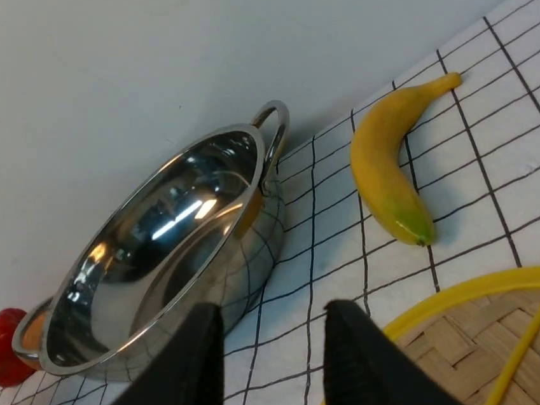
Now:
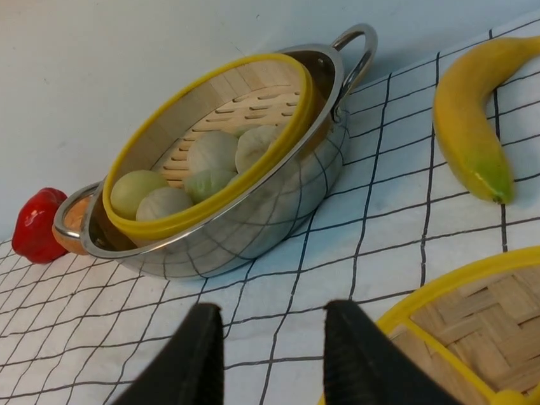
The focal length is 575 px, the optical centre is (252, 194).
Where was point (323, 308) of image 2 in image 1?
[285, 381]
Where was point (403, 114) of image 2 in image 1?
[329, 172]
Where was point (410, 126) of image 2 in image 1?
[337, 183]
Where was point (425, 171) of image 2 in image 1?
[357, 225]
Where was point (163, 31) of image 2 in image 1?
[92, 136]
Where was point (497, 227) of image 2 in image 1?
[427, 269]
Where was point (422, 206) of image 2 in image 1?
[360, 260]
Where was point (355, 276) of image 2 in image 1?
[310, 343]
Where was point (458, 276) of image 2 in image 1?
[397, 326]
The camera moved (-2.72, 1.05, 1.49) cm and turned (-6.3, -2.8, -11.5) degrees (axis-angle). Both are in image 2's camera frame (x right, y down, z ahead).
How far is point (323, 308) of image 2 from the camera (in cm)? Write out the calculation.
Same point in image 1: (285, 381)
Lens distortion: small
With the camera's turn undone = (285, 381) rotated by (6.3, 2.8, 11.5) degrees = (281, 319)
Parallax in x = 281 - 323 = -42 px
Pixels from centre = 281 - 252 = 29 px
Depth = (focal length * move right - pixels from centre * move ahead) / parallax = (575 * (-2.72) - 29 * 1.49) / (-42) = (-1564 - 43.21) / (-42) = -1607.21 / (-42) = 38.3 cm
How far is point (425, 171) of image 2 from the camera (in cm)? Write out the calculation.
Same point in image 1: (357, 225)
Lens distortion: small
With the camera's turn undone = (357, 225) rotated by (6.3, 2.8, 11.5) degrees = (384, 185)
Parallax in x = 384 - 425 = -41 px
Pixels from centre = 384 - 252 = 132 px
Depth = (focal length * move right - pixels from centre * move ahead) / parallax = (575 * (-2.72) - 132 * 1.49) / (-41) = (-1564 - 196.68) / (-41) = -1760.68 / (-41) = 42.9 cm
